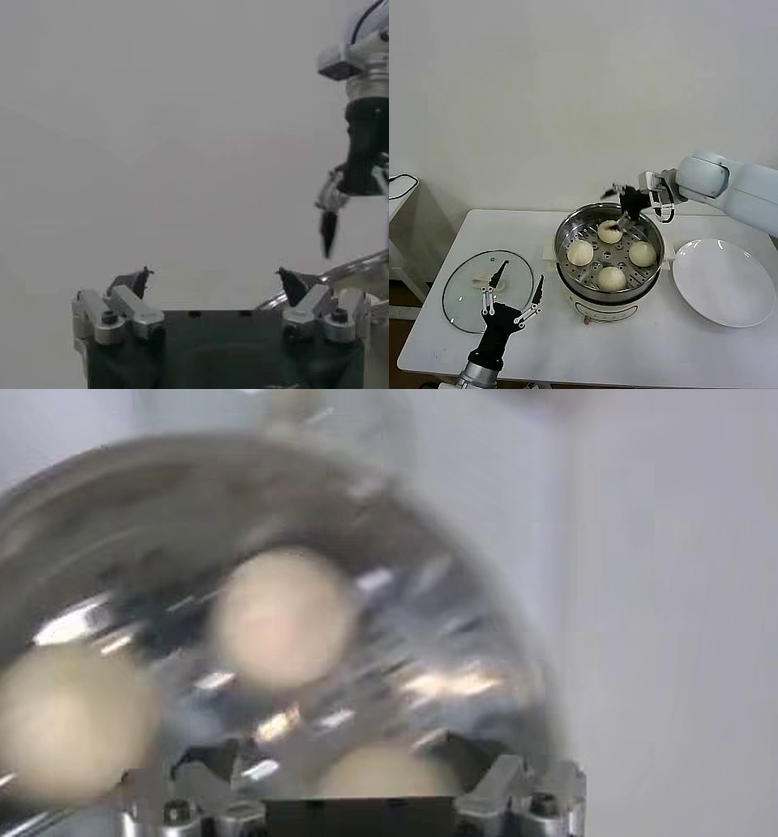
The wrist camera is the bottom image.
Prompt: Measure the straight-line distance from the steamer at (x=2, y=526) to pixel (x=459, y=832).
Response: 8.8 inches

Prompt: Which is farther out, pixel (x=689, y=719) or the steamer at (x=2, y=526)?
Response: pixel (x=689, y=719)

Prompt: What is the depth value of pixel (x=266, y=586)?
Response: 12.3 inches

